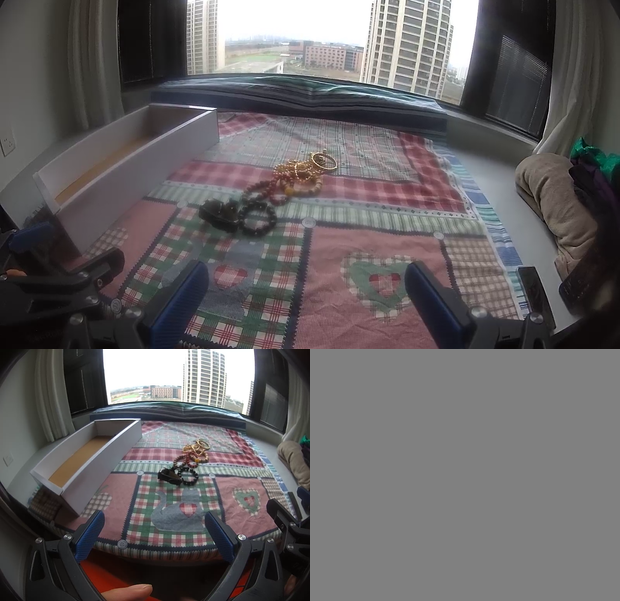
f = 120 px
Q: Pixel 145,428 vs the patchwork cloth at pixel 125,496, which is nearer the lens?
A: the patchwork cloth at pixel 125,496
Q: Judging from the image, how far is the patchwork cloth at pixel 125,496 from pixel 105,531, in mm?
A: 111mm
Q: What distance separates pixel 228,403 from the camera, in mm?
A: 696mm
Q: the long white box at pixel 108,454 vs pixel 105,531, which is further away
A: the long white box at pixel 108,454
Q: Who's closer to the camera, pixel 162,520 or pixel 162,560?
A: pixel 162,560
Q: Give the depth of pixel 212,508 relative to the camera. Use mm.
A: 281mm
